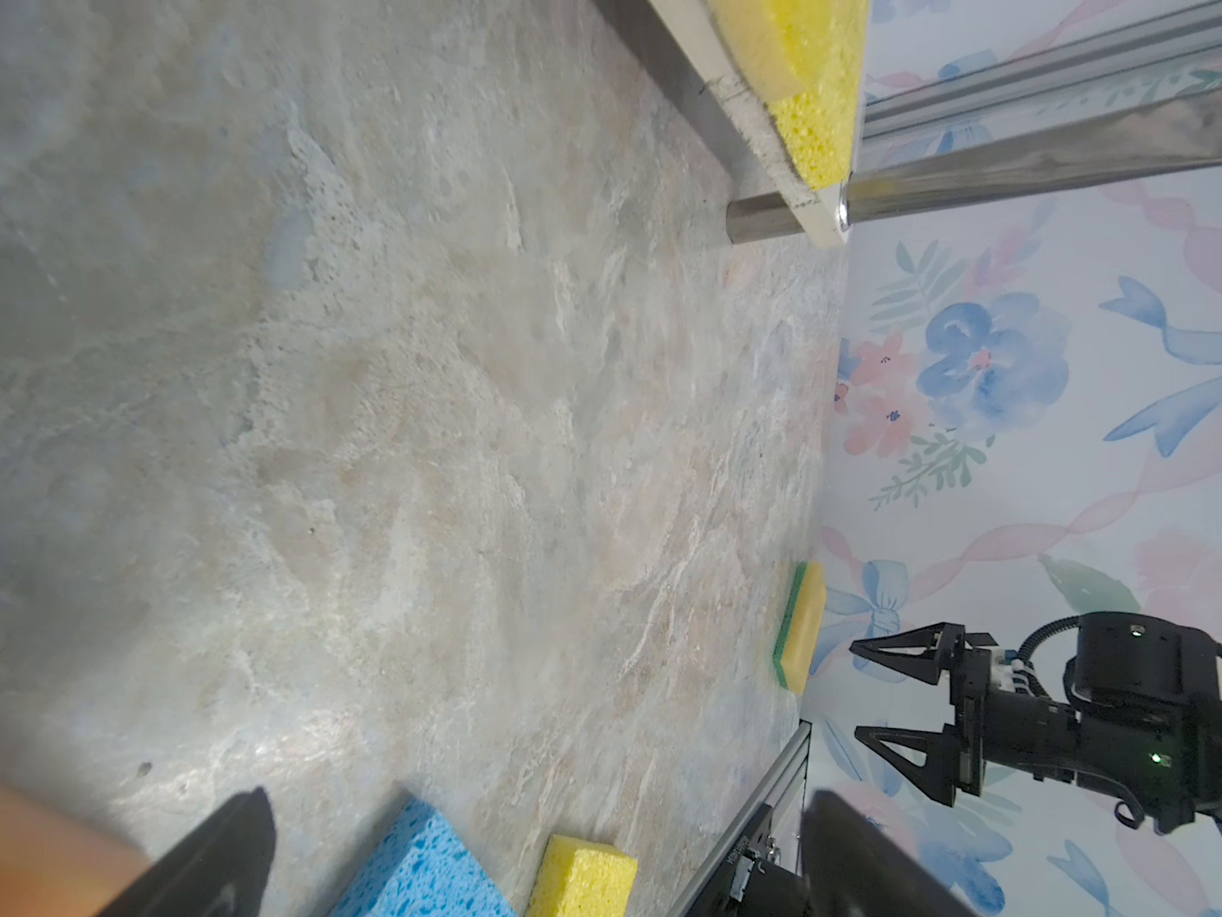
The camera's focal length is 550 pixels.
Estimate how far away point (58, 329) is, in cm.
10.6
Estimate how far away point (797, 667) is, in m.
0.569
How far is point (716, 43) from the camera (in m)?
0.177
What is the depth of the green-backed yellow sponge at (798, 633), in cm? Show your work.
Physical size ≈ 12.9 cm
Edge pixels: (784, 687), (817, 562)
Size in pixels = √((817 − 784)² + (687 − 562)²) = 129 px
Depth = focal length × physical size / size in pixels = 550 × 12.9 / 129 = 55.0 cm
